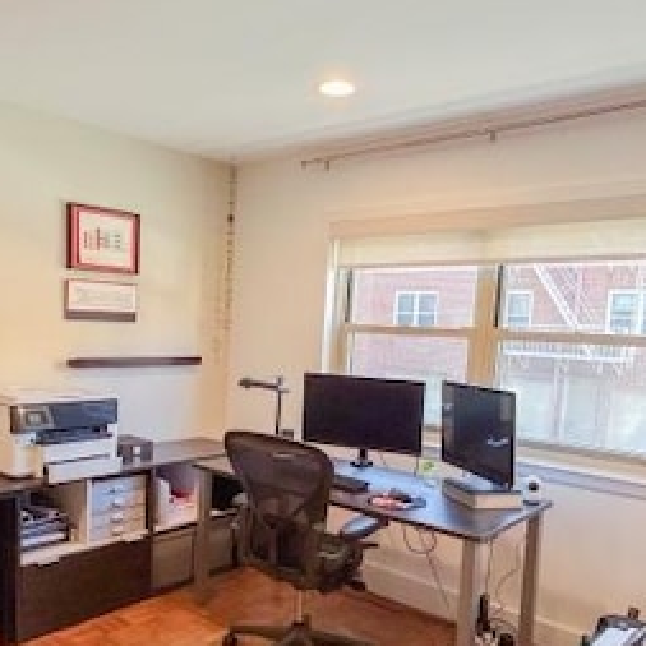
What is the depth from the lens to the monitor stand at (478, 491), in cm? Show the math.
Edges: (442, 483), (522, 506)
True size across the line of sight ≈ 33.1 cm
Size in pixels = √((522 − 442)² + (506 − 483)²) = 83 px
Focal length ≈ 690 px
Depth = focal length × true size ÷ size in pixels = 690 × 33.1 ÷ 83 = 275.2 cm
